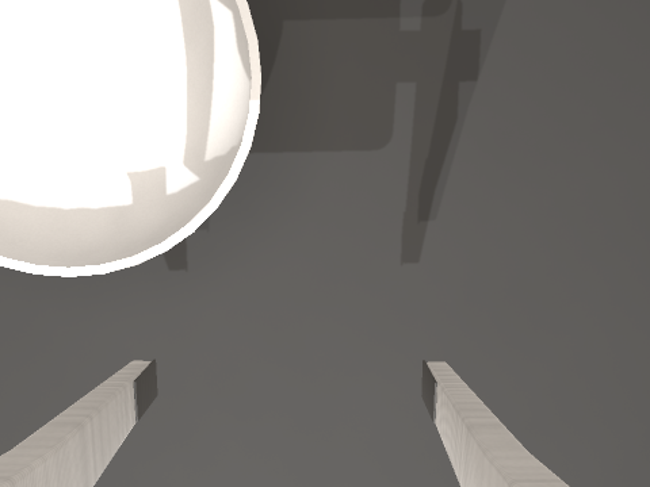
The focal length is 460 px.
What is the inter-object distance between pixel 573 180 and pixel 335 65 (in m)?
0.107

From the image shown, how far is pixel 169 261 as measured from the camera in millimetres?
187

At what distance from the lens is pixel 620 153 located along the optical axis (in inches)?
7.46

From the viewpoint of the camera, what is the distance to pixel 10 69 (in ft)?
0.556

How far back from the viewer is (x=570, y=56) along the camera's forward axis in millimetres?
183

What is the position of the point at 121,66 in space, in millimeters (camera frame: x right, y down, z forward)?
(-76, -65, 171)

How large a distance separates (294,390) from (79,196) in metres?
0.115

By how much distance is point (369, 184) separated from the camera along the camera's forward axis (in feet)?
0.611

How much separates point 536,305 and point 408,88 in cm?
10.5

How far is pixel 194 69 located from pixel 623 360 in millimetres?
215

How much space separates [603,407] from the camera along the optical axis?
0.206m

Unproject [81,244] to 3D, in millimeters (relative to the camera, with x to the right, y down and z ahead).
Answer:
(-85, 0, 162)

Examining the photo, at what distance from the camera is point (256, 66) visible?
14.1cm

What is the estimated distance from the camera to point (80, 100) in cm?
17.2
